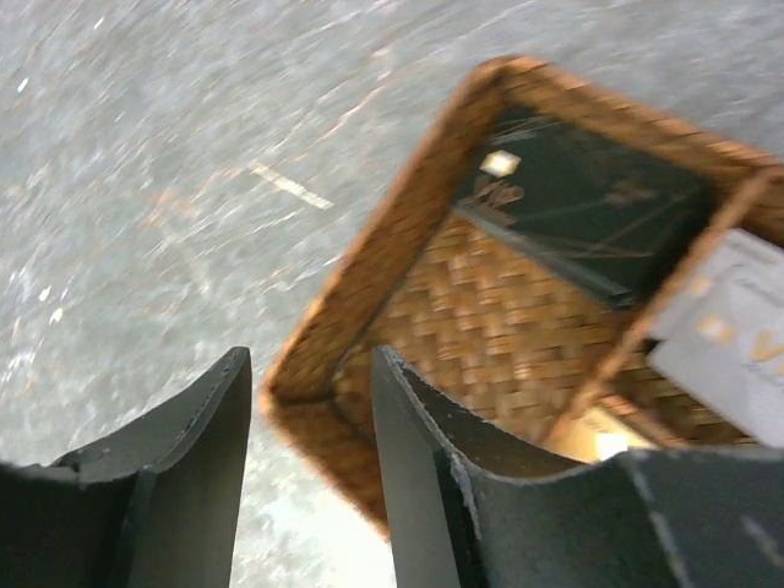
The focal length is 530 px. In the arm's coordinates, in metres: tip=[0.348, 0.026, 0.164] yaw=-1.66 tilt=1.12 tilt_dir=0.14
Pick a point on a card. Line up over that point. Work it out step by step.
Card: at (749, 349)
Going straight down, the gripper lands at: (433, 375)
Gap right in the picture ≈ 0.134 m
Gap up in the picture ≈ 0.008 m
Picture right, in the arm's axes = (cos(yaw), sin(yaw)) = (cos(-1.66), sin(-1.66)) = (-0.089, -0.996)
Picture up, in the arm's axes = (-sin(yaw), cos(yaw)) = (0.996, -0.089)
Move = gap right × picture right + gap up × picture up = 0.134 × (-0.089, -0.996) + 0.008 × (0.996, -0.089) = (-0.004, -0.134) m
Goal = tip + move = (0.348, 0.026) + (-0.004, -0.134) = (0.344, -0.108) m
Length of the move = √((-0.004)² + (-0.134)²) = 0.134 m
Lined up already (within 0.02 m)? 0.134 ≥ 0.02, so no
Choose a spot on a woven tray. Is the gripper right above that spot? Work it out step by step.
Woven tray: at (435, 293)
Going straight down, the gripper lands at: (433, 375)
Gap right in the picture ≈ 0.003 m
Gap up in the picture ≈ 0.044 m
Picture right, in the arm's axes = (cos(yaw), sin(yaw)) = (cos(-1.66), sin(-1.66)) = (-0.089, -0.996)
Picture up, in the arm's axes = (-sin(yaw), cos(yaw)) = (0.996, -0.089)
Move = gap right × picture right + gap up × picture up = 0.003 × (-0.089, -0.996) + 0.044 × (0.996, -0.089) = (0.044, -0.007) m
Goal = tip + move = (0.348, 0.026) + (0.044, -0.007) = (0.392, 0.019) m
Length of the move = √(0.044² + (-0.007)²) = 0.045 m
Lined up (within 0.02 m)? 0.045 ≥ 0.02, so no
